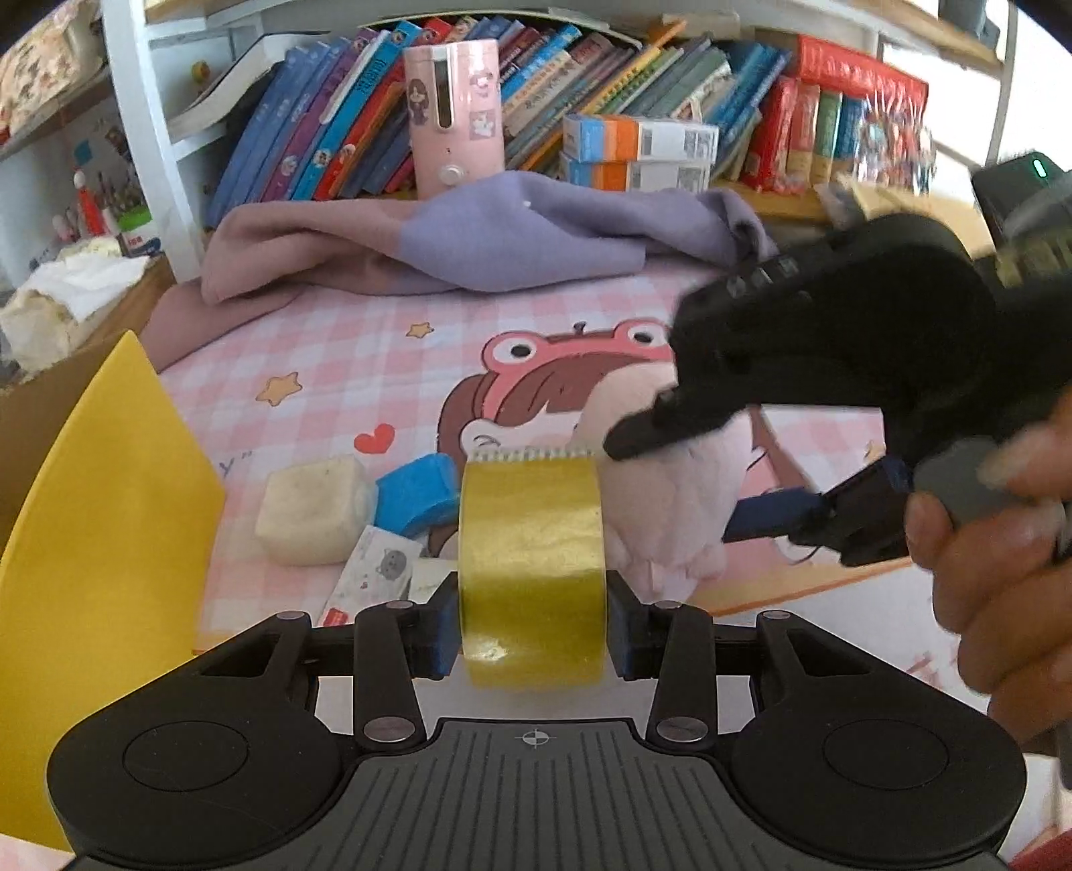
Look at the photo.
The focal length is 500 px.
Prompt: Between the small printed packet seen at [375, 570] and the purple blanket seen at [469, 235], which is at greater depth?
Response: The purple blanket.

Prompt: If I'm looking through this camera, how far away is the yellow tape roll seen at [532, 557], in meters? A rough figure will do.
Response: 0.13 meters.

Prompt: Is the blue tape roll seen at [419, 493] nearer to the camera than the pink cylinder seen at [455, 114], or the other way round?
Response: The blue tape roll.

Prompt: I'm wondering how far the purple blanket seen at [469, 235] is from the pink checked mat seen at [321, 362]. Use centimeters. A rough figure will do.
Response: 14 centimeters.

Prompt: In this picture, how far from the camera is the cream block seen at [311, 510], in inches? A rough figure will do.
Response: 8 inches.

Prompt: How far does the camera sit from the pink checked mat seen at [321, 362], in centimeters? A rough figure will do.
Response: 33 centimeters.

